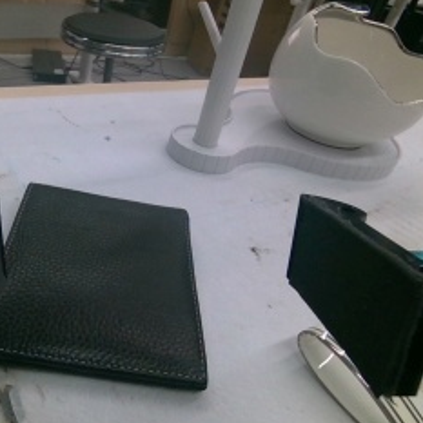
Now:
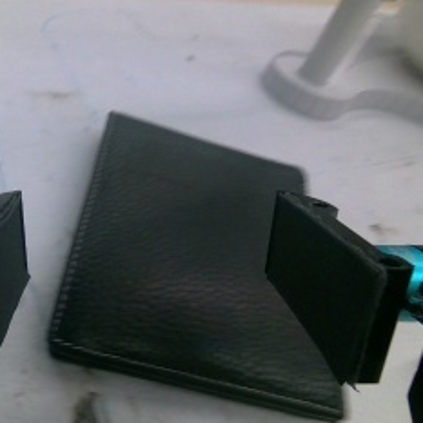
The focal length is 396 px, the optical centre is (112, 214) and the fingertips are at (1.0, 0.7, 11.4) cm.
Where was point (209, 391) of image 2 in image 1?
[103, 376]
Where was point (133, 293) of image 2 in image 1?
[46, 308]
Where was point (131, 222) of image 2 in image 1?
[47, 259]
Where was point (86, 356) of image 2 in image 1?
[6, 356]
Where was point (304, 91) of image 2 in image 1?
[196, 153]
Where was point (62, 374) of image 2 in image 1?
out of view
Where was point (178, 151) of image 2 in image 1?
[86, 207]
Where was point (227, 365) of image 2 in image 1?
[118, 355]
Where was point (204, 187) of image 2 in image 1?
[105, 231]
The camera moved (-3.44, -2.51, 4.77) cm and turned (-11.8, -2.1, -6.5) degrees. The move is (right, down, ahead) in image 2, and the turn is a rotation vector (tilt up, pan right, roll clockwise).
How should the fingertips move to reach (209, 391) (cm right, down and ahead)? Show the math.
Match in image 1: (103, 376)
Lens distortion: small
Corrected for the turn = (103, 376) rotated by (11.8, 2.1, 6.5) degrees = (105, 286)
Disparity in y = 286 - 391 = -105 px
Pixels from centre = 286 - 214 = 72 px
Depth = (focal length · move down - pixels from centre · move ahead) / disparity = (396 · (-2.51) - 72 · 4.77) / (-105) = (-993.96 - 343.44) / (-105) = -1337.4 / (-105) = 12.7 cm
Right of the camera = (x - centre x) · depth / focal length = (209 - 112) · 12.7 / 396 = 3.1 cm
Down from the camera = (y - centre y) · depth / focal length = (391 - 214) · 12.7 / 396 = 5.7 cm
From the fingertips = (right, down, depth) - fingertips = (3.1, 5.7, 12.7) - (1.0, 0.7, 11.4) = (2.1, 5.0, 1.3) cm
Would closing now pinch that exact spot? no
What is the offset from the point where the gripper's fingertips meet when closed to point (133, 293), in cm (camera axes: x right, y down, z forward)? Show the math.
Match in image 1: (46, 308)
Lens distortion: small
Corrected for the turn = (46, 308) rotated by (11.8, 2.1, 6.5) degrees = (57, 218)
Disparity in x = 57 - 133 = -76 px
Pixels from centre = 57 - 112 = -55 px
Depth = (focal length · move right - pixels from centre · move ahead) / disparity = (396 · (-3.44) - (-55) · 4.77) / (-76) = (-1362.24 - (-262.35)) / (-76) = -1099.89 / (-76) = 14.5 cm
Right of the camera = (x - centre x) · depth / focal length = (133 - 112) · 14.5 / 396 = 0.8 cm
Down from the camera = (y - centre y) · depth / focal length = (293 - 214) · 14.5 / 396 = 2.9 cm
From the fingertips = (right, down, depth) - fingertips = (0.8, 2.9, 14.5) - (1.0, 0.7, 11.4) = (-0.2, 2.2, 3.1) cm
Would closing now pinch that exact spot? no
